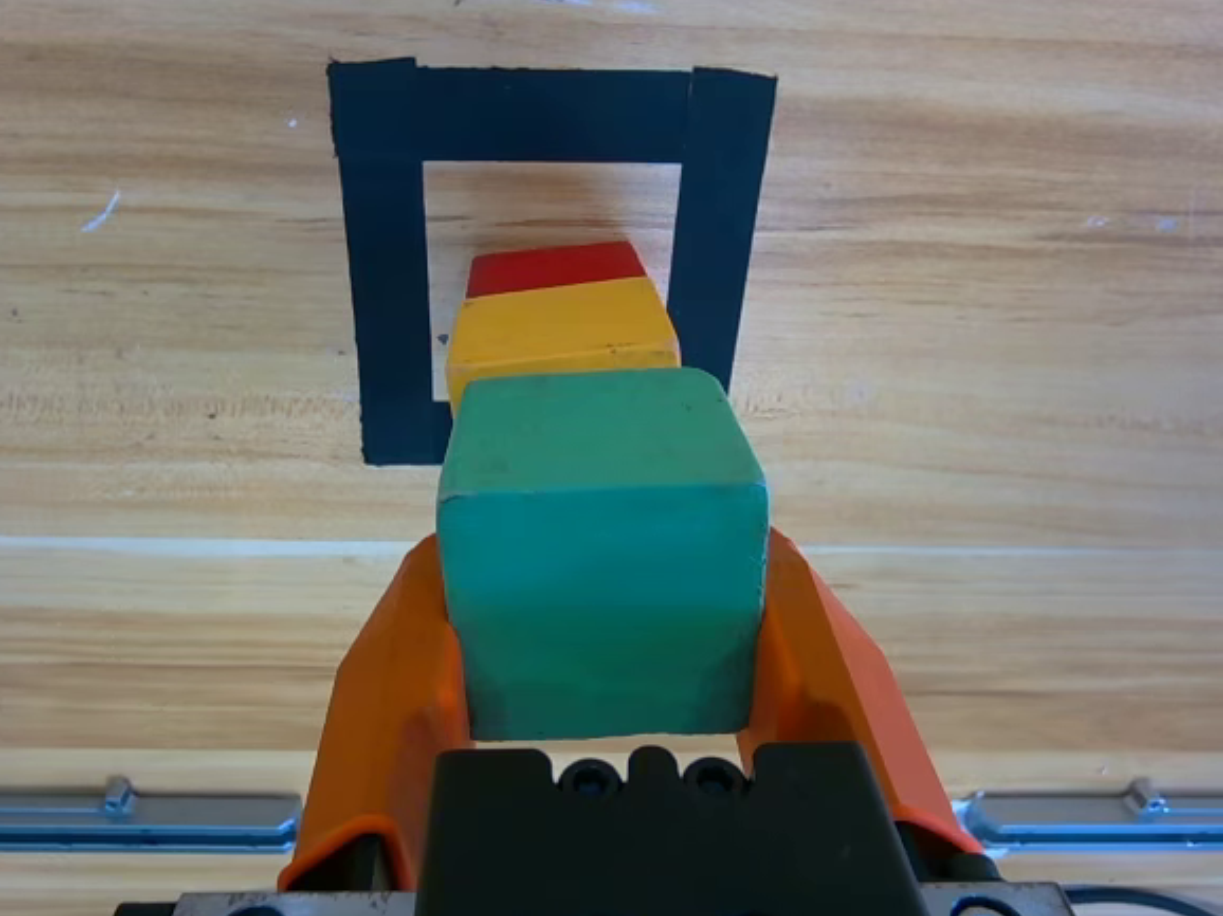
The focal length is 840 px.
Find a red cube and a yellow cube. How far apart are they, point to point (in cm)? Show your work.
Red cube: at (555, 267), depth: about 18.9 cm
Yellow cube: at (559, 335), depth: about 14.8 cm
Difference in the image plane: about 2.4 cm
Depth difference = 18.9 - 14.8 = 4.1 cm
Distance = sqrt(difference in the image plane^2 + depth difference^2) = sqrt(2.4^2 + 4.1^2) = 4.8 cm
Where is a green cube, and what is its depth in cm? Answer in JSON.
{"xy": [599, 551], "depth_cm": 10.8}
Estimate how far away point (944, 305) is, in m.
0.219
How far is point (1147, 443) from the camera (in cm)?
24.2
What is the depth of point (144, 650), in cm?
27.5
